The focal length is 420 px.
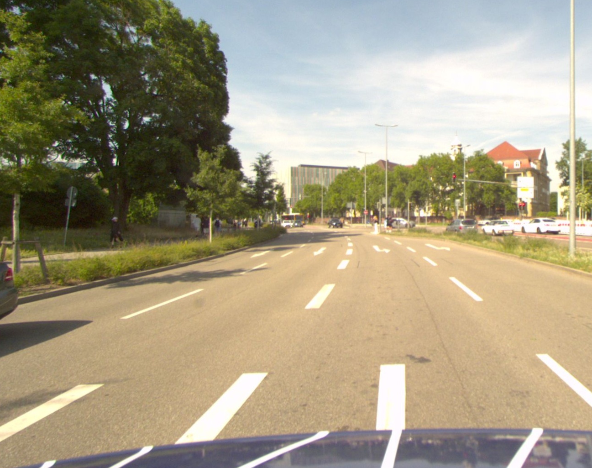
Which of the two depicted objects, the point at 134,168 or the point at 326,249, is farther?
the point at 134,168

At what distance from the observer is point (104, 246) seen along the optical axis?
24.9 meters

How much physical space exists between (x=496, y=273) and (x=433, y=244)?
13399mm

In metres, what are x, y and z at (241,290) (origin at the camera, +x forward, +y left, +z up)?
(11.04, 1.18, -1.39)

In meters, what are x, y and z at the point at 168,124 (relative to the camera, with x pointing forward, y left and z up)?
(29.94, 7.78, 7.17)

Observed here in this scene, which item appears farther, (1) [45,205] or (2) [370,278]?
(1) [45,205]

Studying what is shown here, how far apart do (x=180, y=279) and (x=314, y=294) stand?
5.73m

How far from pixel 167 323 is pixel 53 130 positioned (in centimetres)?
576

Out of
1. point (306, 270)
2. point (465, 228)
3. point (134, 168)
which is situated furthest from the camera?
point (134, 168)

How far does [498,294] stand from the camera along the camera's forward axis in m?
8.04

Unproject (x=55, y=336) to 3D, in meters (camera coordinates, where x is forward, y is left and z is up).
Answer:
(7.53, 3.49, -1.55)

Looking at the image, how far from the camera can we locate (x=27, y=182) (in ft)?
37.9

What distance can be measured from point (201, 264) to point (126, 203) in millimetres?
17362

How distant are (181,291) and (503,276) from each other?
8286mm

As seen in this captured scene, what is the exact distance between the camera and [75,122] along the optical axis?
39.9ft

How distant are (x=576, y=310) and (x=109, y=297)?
10286 millimetres

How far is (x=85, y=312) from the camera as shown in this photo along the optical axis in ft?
30.8

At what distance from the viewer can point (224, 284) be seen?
12092 mm

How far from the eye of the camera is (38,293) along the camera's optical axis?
37.0 ft

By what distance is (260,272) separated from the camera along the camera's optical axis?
14713 mm

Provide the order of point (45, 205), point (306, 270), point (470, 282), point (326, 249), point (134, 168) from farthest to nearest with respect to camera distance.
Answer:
point (45, 205)
point (134, 168)
point (326, 249)
point (306, 270)
point (470, 282)

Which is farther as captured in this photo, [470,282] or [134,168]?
[134,168]

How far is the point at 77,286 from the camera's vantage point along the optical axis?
1261 cm
